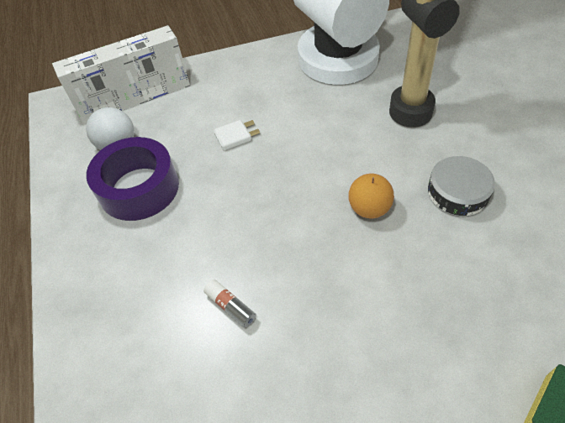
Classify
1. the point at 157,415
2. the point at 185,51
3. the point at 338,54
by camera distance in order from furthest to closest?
the point at 185,51
the point at 338,54
the point at 157,415

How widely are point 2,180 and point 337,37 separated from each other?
4.607ft

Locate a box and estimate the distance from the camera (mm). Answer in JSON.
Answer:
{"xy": [124, 73], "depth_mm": 783}

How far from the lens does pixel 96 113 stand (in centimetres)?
73.4

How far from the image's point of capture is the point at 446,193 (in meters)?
0.64

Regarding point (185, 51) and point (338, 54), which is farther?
point (185, 51)

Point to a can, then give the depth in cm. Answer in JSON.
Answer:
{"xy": [461, 185], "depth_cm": 64.7}

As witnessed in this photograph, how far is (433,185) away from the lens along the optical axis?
25.83 inches

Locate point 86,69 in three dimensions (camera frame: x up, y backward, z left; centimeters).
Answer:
(21.0, -75.1, 28.9)

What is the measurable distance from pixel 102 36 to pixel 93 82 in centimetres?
156.9

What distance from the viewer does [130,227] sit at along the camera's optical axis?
690 millimetres

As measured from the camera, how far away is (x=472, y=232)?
0.64m

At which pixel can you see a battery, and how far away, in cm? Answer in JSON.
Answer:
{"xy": [229, 303], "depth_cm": 58.9}

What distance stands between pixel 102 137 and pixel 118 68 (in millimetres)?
121

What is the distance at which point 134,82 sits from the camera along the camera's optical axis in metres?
0.80

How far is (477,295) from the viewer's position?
59.2 cm

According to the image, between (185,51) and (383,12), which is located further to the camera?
(185,51)

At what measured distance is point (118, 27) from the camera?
7.198ft

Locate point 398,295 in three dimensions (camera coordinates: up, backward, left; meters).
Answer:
(-0.104, -0.600, -0.142)

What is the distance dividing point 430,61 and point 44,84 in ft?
5.78
